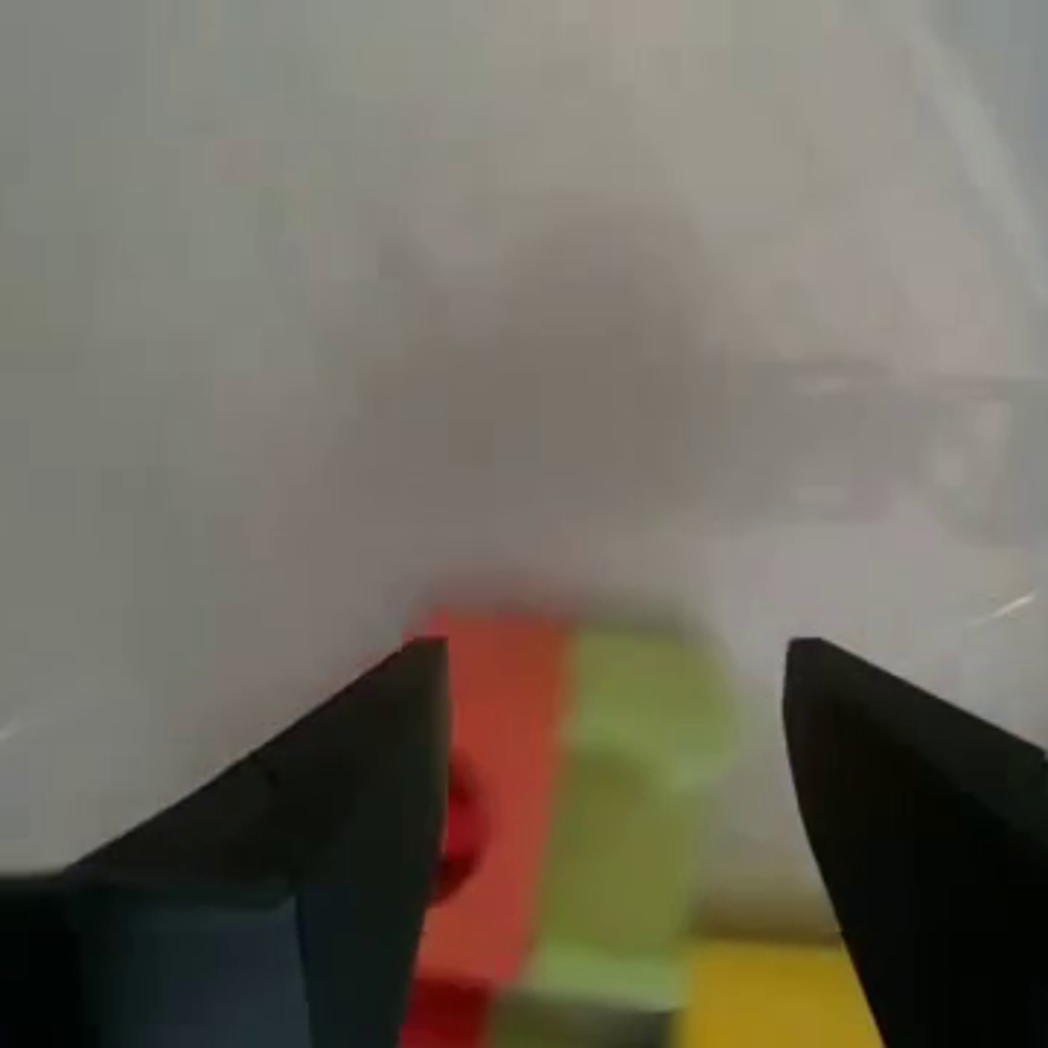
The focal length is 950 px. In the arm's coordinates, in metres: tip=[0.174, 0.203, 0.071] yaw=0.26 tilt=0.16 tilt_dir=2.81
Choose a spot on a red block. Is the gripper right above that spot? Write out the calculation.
Red block: pixel (499, 764)
Spot straight below the gripper: (648, 521)
Gap right in the picture ≈ -0.023 m
Gap up in the picture ≈ -0.034 m
Picture right, in the arm's axes = (cos(yaw), sin(yaw)) = (cos(0.26), sin(0.26)) = (0.966, 0.257)
Picture up, in the arm's axes = (-sin(yaw), cos(yaw)) = (-0.257, 0.966)
Move = gap right * picture right + gap up * picture up = -0.023 * (0.966, 0.257) + (-0.034) * (-0.257, 0.966) = (-0.013, -0.039) m
Target = tip + move = (0.174, 0.203) + (-0.013, -0.039) = (0.161, 0.164) m
Distance to move = sqrt((-0.013)^2 + (-0.039)^2) = 0.041 m
Lined up (within 0.02 m)? 0.041 >= 0.02, so no
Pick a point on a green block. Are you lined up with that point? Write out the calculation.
Green block: pixel (636, 787)
Spot straight below the gripper: (648, 521)
Gap right in the picture ≈ 0.000 m
Gap up in the picture ≈ -0.041 m
Picture right, in the arm's axes = (cos(yaw), sin(yaw)) = (cos(0.26), sin(0.26)) = (0.966, 0.257)
Picture up, in the arm's axes = (-sin(yaw), cos(yaw)) = (-0.257, 0.966)
Move = gap right * picture right + gap up * picture up = 0.000 * (0.966, 0.257) + (-0.041) * (-0.257, 0.966) = (0.011, -0.040) m
Target = tip + move = (0.174, 0.203) + (0.011, -0.040) = (0.185, 0.163) m
Distance to move = sqrt(0.011^2 + (-0.040)^2) = 0.041 m
Lined up (within 0.02 m)? 0.041 >= 0.02, so no
